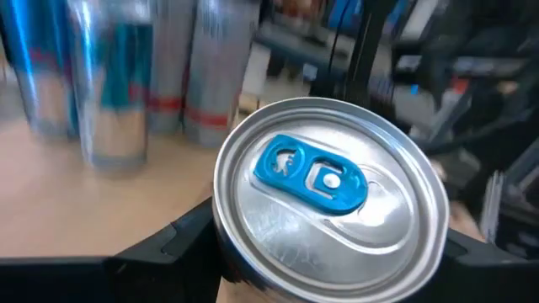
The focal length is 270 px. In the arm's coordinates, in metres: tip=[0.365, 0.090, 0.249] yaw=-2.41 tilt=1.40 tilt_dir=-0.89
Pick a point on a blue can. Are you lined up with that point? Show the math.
Blue can: at (111, 45)
Where the gripper would land, going straight down: (297, 201)
Gap right in the picture ≈ -0.125 m
Gap up in the picture ≈ 0.108 m
Picture right, in the arm's axes = (cos(yaw), sin(yaw)) = (cos(-2.41), sin(-2.41)) = (-0.744, -0.668)
Picture up, in the arm's axes = (-sin(yaw), cos(yaw)) = (0.668, -0.744)
Move = gap right × picture right + gap up × picture up = -0.125 × (-0.744, -0.668) + 0.108 × (0.668, -0.744) = (0.165, 0.003) m
New position = tip + move = (0.365, 0.090) + (0.165, 0.003) = (0.530, 0.093) m
Length of the move = √(0.165² + 0.003²) = 0.165 m
Lined up (within 0.02 m)? 0.165 ≥ 0.02, so no
